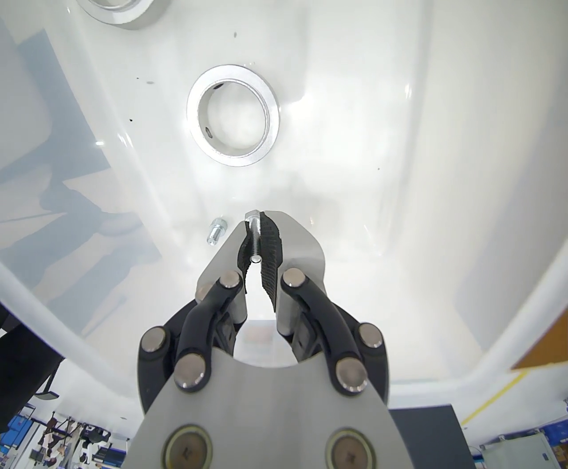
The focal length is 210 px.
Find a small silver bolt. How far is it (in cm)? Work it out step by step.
Position in the image: (218, 228)
Opposite edges: (209, 245), (222, 219)
Span in the image = √((222 - 209)² + (245 - 219)²) = 29 px
Actual span ≈ 2.1 cm
Depth = focal length × actual span / span in the image = 210 × 2.1 / 29 = 15.2 cm
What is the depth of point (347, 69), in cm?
10.6
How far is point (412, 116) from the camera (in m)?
0.12
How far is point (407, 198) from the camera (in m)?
0.14
